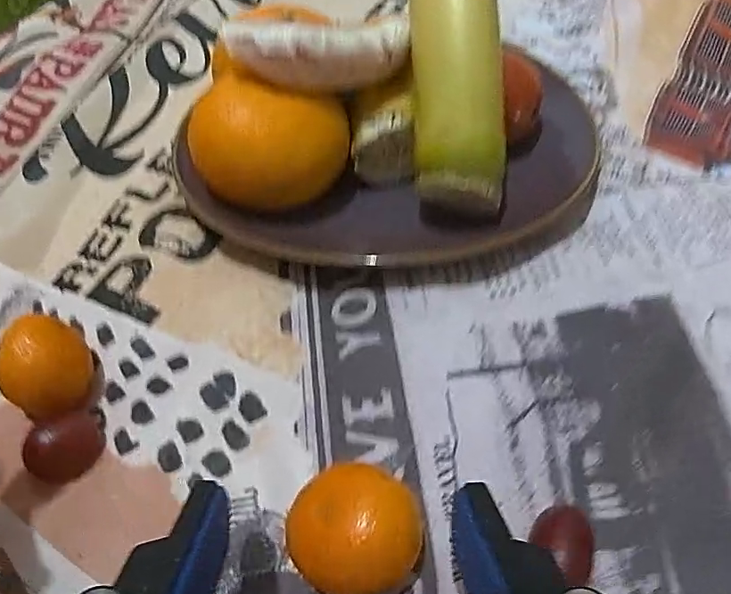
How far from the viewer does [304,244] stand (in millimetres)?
201

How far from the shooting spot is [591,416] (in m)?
0.16

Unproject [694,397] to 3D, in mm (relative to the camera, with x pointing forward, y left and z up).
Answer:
(162, -113, -31)

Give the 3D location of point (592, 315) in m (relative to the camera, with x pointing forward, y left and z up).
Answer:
(0.185, -0.080, -0.005)

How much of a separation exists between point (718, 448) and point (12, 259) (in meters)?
0.31

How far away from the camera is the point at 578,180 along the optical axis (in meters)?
0.20

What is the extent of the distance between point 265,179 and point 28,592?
16.0 cm

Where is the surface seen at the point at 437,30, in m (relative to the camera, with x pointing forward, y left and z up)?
(0.188, -0.027, 0.100)

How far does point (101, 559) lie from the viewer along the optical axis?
134 millimetres

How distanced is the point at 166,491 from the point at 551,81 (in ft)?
0.82

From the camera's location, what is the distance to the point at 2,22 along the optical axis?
1091 millimetres

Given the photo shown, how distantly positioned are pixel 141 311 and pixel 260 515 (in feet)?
0.32

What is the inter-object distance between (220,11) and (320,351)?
30.2 centimetres

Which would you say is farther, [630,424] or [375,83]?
[375,83]

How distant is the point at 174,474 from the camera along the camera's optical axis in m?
0.15

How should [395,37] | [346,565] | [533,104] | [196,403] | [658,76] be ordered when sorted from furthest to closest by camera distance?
[658,76] → [533,104] → [395,37] → [196,403] → [346,565]

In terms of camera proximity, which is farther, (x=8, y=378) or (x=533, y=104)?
(x=533, y=104)

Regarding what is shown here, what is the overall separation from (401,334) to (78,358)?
0.11 metres

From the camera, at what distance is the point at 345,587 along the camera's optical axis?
0.378ft

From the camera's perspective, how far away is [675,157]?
0.772 ft

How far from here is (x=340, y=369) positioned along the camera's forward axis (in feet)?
0.57

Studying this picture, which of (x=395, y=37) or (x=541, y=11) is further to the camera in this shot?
(x=541, y=11)

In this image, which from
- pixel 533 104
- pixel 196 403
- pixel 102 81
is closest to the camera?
pixel 196 403
